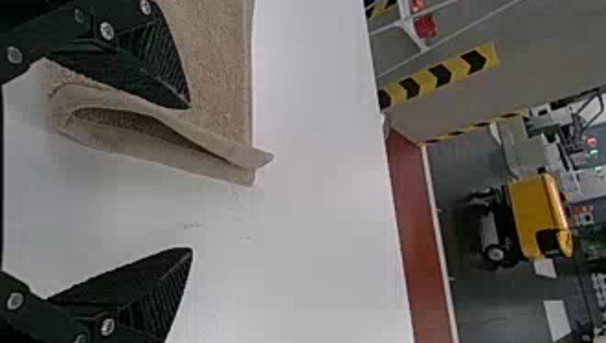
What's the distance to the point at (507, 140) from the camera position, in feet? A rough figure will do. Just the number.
20
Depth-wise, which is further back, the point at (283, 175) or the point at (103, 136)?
point at (283, 175)
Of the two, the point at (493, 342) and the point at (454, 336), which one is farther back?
point at (493, 342)
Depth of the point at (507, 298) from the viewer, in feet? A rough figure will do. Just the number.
13
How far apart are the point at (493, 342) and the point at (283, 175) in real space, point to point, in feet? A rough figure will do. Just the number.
12
